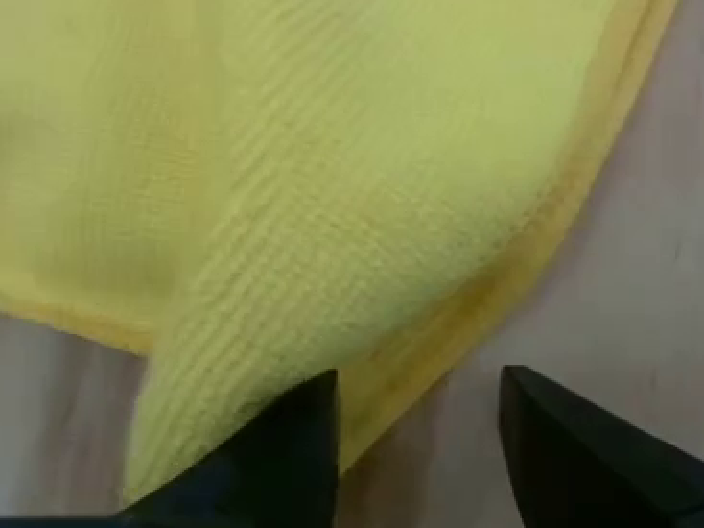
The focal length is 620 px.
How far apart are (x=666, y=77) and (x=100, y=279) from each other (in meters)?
0.115

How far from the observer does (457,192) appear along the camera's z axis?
108mm

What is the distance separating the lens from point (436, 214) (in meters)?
0.106

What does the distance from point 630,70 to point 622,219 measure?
0.096 feet

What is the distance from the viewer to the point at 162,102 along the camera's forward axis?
0.128 metres

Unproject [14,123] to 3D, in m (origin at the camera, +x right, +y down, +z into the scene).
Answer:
(-0.070, -0.029, 0.130)

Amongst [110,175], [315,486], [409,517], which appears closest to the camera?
[315,486]

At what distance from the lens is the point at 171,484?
2.53 inches

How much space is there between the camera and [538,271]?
111 millimetres

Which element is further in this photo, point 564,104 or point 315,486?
point 564,104

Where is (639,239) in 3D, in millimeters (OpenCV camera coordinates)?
(51, -4, 109)

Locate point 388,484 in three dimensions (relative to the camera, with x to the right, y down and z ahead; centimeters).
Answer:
(0.6, 3.9, 10.7)

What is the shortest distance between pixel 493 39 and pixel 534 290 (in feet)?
0.156

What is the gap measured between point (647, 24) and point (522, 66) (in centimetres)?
2.6

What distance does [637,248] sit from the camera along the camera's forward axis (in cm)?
10.9

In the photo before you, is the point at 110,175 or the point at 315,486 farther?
the point at 110,175

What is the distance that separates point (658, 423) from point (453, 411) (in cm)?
3.4

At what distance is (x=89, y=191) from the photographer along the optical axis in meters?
0.125

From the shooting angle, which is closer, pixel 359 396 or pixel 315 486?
pixel 315 486

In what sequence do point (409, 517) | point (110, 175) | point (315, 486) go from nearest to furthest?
point (315, 486)
point (409, 517)
point (110, 175)

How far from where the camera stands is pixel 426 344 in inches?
4.36

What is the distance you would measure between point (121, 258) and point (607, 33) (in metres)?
0.103

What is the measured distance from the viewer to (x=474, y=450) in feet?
0.348
